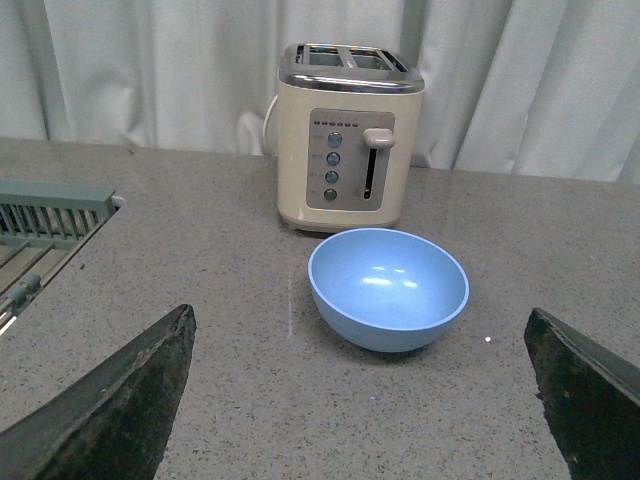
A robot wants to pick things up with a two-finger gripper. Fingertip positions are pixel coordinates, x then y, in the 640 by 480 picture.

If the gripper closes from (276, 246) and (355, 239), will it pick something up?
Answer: No

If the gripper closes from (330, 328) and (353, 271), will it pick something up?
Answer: No

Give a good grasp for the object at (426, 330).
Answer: [[298, 288], [389, 307]]

